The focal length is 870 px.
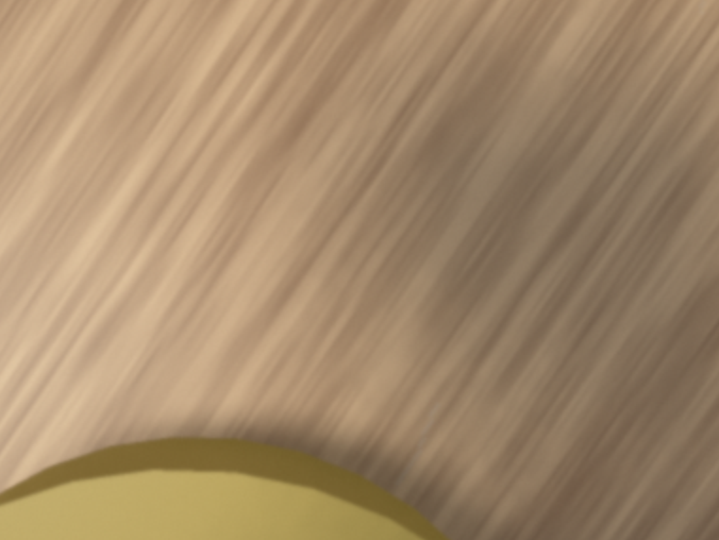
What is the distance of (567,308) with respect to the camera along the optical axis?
0.379 feet

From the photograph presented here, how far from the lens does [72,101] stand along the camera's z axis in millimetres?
109

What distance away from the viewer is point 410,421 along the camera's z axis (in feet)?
0.368

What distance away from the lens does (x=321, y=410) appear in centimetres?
11.1

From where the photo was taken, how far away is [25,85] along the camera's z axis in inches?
4.26
